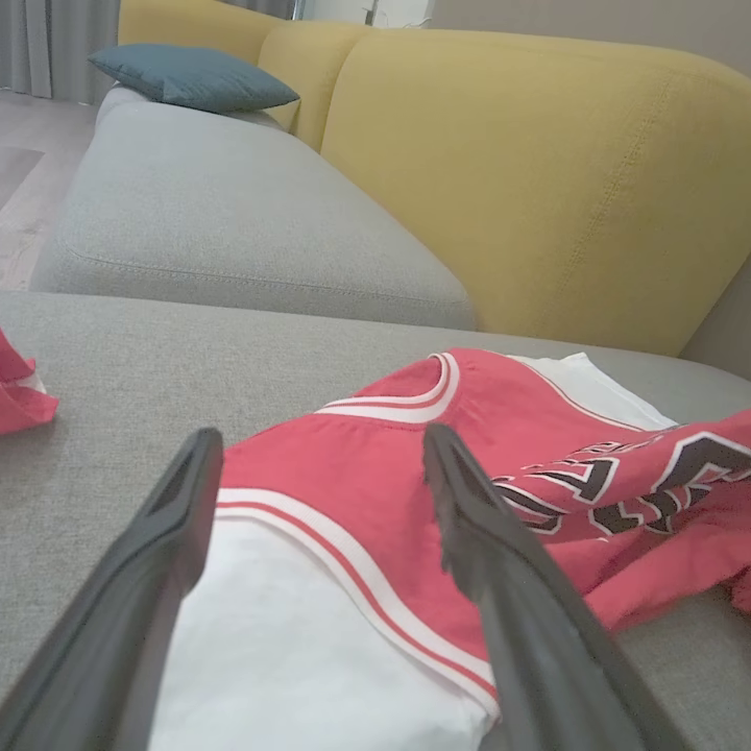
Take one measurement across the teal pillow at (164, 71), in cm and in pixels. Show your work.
Actual size ≈ 65.5 cm
Edge pixels: (89, 57), (297, 96)
Size in pixels = √((297 - 89)² + (96 - 57)²) = 212 px
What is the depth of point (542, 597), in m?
0.068
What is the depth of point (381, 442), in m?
0.247
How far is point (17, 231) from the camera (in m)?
1.318
